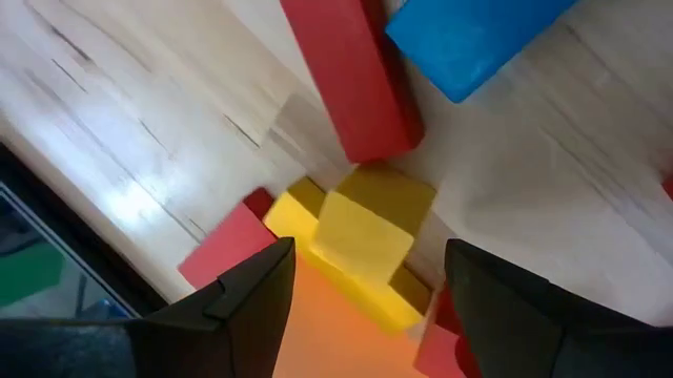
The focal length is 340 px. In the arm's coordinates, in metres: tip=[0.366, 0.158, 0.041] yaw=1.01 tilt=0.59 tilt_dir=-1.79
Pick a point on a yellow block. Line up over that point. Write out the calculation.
Yellow block: at (362, 236)
Going straight down, the gripper lands at: (371, 251)
Error right in the image ≈ -0.003 m
Error up in the image ≈ 0.005 m
Image right, in the arm's axes = (cos(yaw), sin(yaw)) = (cos(1.01), sin(1.01)) = (0.532, 0.847)
Image up, in the arm's axes = (-sin(yaw), cos(yaw)) = (-0.847, 0.532)
Move = error right × image right + error up × image up = -0.003 × (0.532, 0.847) + 0.005 × (-0.847, 0.532) = (-0.006, 0.000) m
Goal = tip + move = (0.366, 0.158) + (-0.006, 0.000) = (0.360, 0.158) m
Length of the move = √((-0.006)² + 0.000²) = 0.006 m
Lined up to begin with (within 0.02 m)? 0.006 < 0.02, so yes
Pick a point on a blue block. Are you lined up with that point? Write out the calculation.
Blue block: at (474, 38)
Going straight down, the gripper lands at: (371, 251)
Error right in the image ≈ 0.016 m
Error up in the image ≈ 0.062 m
Image right, in the arm's axes = (cos(yaw), sin(yaw)) = (cos(1.01), sin(1.01)) = (0.532, 0.847)
Image up, in the arm's axes = (-sin(yaw), cos(yaw)) = (-0.847, 0.532)
Move = error right × image right + error up × image up = 0.016 × (0.532, 0.847) + 0.062 × (-0.847, 0.532) = (-0.044, 0.047) m
Goal = tip + move = (0.366, 0.158) + (-0.044, 0.047) = (0.322, 0.205) m
Length of the move = √((-0.044)² + 0.047²) = 0.064 m
Lined up (within 0.02 m)? 0.064 ≥ 0.02, so no
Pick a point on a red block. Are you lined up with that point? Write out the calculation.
Red block: at (352, 85)
Going straight down, the gripper lands at: (371, 251)
Error right in the image ≈ -0.016 m
Error up in the image ≈ 0.048 m
Image right, in the arm's axes = (cos(yaw), sin(yaw)) = (cos(1.01), sin(1.01)) = (0.532, 0.847)
Image up, in the arm's axes = (-sin(yaw), cos(yaw)) = (-0.847, 0.532)
Move = error right × image right + error up × image up = -0.016 × (0.532, 0.847) + 0.048 × (-0.847, 0.532) = (-0.049, 0.012) m
Goal = tip + move = (0.366, 0.158) + (-0.049, 0.012) = (0.317, 0.170) m
Length of the move = √((-0.049)² + 0.012²) = 0.050 m
Lined up (within 0.02 m)? 0.050 ≥ 0.02, so no
